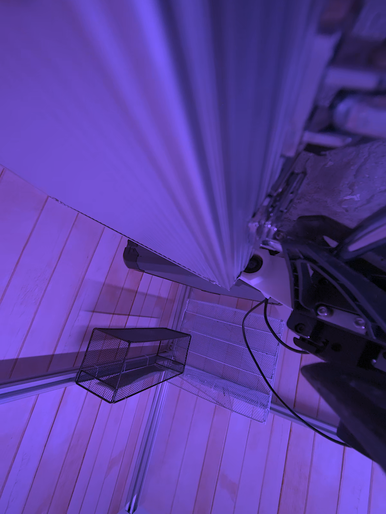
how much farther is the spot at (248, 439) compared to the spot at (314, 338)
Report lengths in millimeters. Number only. 590
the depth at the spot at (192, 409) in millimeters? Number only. 834
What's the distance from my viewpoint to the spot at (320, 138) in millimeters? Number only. 87
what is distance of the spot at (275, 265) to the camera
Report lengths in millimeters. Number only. 207
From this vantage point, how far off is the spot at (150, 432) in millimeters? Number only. 837
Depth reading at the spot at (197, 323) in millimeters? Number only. 833
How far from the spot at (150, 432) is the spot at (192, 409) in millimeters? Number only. 177
